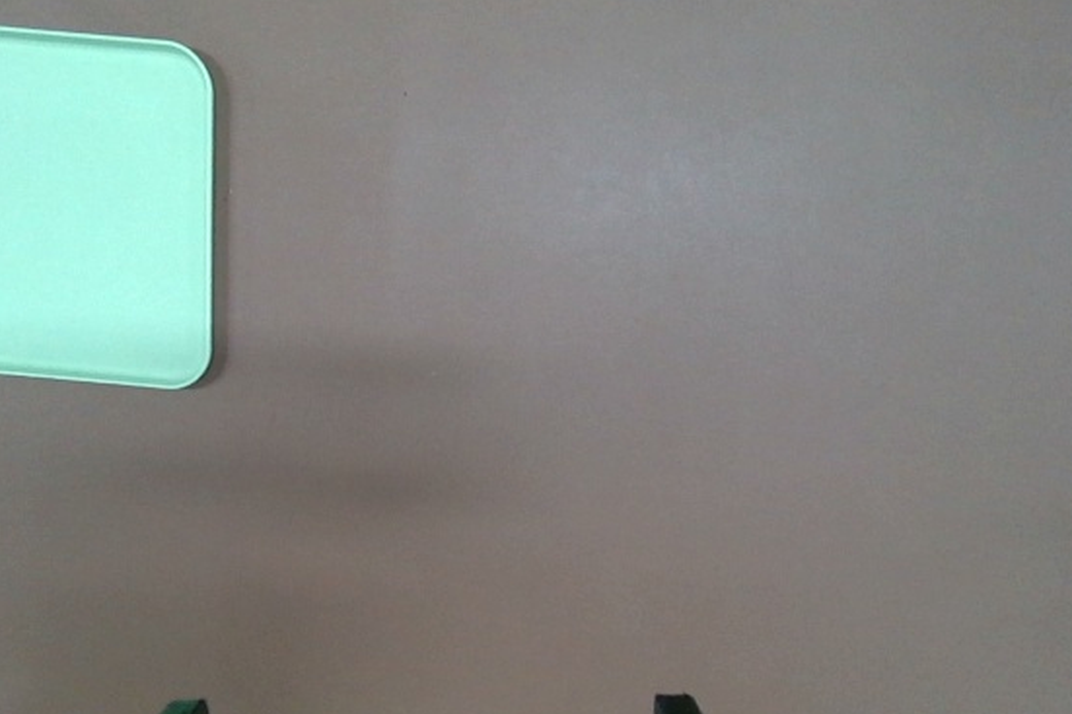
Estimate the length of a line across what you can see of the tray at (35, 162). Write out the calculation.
Real span ≈ 26.7 cm
Opposite edges: (32, 375), (35, 30)
Span in the image = √((35 - 32)² + (375 - 30)²) = 345 px
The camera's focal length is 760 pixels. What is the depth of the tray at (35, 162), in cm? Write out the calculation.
Depth = focal length · real span / span in the image = 760 · 26.7 / 345 = 58.8 cm
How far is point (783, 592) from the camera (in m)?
0.644
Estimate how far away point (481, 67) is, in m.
0.561
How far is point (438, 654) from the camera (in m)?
0.670
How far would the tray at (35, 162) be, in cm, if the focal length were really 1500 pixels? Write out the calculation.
Depth = focal length · real span / span in the image = 1500 · 26.7 / 345 = 116.1 cm
